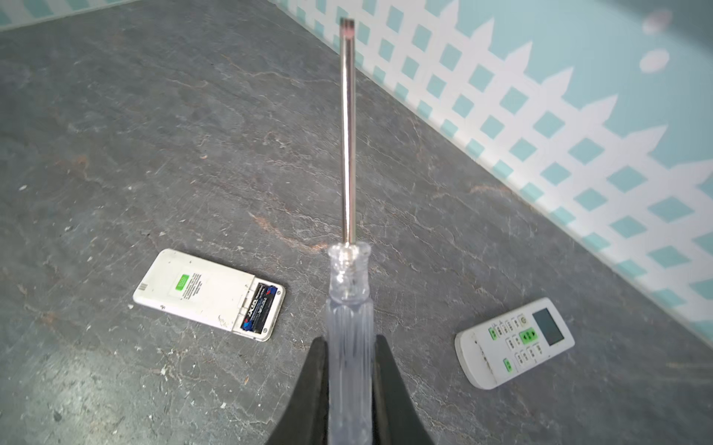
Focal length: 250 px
**Question:** Can you tell how far the remote control seen at (208, 295) is from the camera? Measure in mm. Roughly is fine. Use a full sentence.
**Answer:** The remote control seen at (208, 295) has a depth from the camera of 257 mm.

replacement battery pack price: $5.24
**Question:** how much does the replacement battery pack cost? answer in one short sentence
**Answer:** the replacement battery pack costs $5.24.

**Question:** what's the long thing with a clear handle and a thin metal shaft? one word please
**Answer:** screwdriver

**Question:** Determine the length of the remote control seen at (208, 295). Measure in mm. Roughly is fine. Use a full sentence.
**Answer:** Measured end to end, the remote control seen at (208, 295) is approximately 140 mm.

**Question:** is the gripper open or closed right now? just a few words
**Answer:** closed around something

**Question:** Estimate the true distance between the remote control seen at (208, 295) and the batteries seen at (260, 308). Measure in mm. Roughly is fine. Use a full sentence.
**Answer:** Going straight from the remote control seen at (208, 295) to the batteries seen at (260, 308) covers 54 mm.

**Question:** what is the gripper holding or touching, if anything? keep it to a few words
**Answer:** a screwdriver's clear handle

